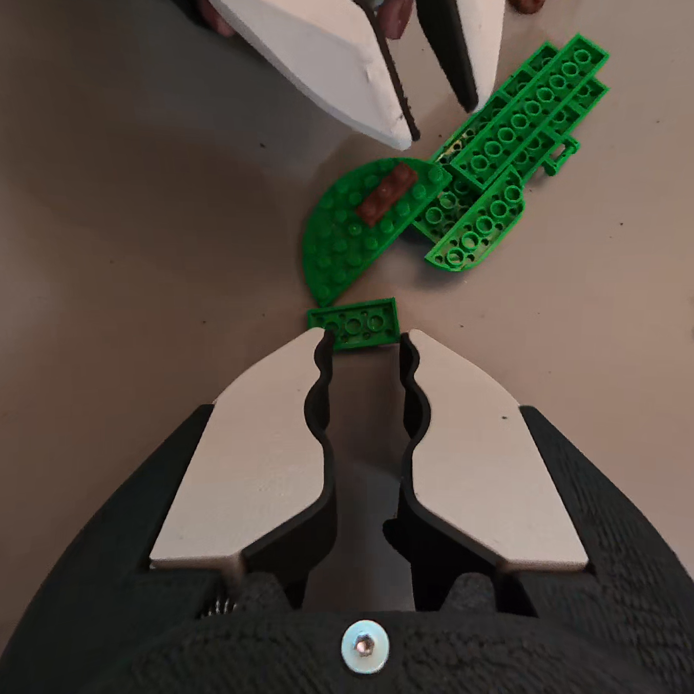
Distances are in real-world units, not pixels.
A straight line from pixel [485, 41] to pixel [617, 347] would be 11.7 cm long.
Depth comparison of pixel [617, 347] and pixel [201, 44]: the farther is pixel [201, 44].
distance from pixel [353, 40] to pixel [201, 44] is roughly 12.6 cm
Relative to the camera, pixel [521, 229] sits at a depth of 16.1 cm.
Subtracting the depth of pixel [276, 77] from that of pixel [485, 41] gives -8.6 cm.
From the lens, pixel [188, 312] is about 15.4 cm away.
